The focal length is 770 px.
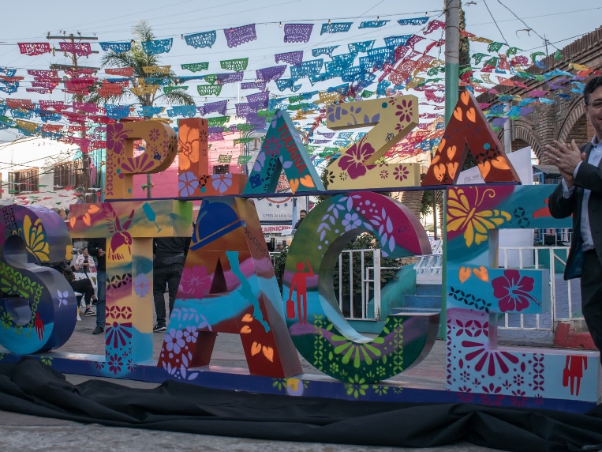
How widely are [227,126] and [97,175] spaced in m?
16.9

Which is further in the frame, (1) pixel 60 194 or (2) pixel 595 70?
(1) pixel 60 194

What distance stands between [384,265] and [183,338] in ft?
21.0

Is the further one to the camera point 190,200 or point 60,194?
point 60,194

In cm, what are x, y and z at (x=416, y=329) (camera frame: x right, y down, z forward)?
(73, 66, 501)

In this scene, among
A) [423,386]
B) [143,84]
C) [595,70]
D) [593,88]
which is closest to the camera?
[593,88]

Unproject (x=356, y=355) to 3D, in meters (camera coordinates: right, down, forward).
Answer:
(0.37, 0.86, 5.23)

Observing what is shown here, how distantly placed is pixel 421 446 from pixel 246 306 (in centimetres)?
177

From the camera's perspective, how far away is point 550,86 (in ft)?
41.4

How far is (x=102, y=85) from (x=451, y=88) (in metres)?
5.00

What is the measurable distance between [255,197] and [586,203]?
241cm

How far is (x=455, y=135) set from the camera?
516cm

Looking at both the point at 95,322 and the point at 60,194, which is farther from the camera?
the point at 60,194

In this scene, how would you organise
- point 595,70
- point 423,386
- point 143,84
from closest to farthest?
point 423,386
point 143,84
point 595,70

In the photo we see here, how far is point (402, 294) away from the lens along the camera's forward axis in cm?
1105

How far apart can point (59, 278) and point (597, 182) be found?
435 cm

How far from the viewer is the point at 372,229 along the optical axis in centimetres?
525

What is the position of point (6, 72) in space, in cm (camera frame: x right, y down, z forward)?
(-400, -209, 1019)

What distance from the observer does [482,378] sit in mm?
4968

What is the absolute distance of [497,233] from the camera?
16.7 feet

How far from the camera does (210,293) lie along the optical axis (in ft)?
19.2

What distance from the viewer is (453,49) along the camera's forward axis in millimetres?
9628

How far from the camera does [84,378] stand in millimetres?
6226
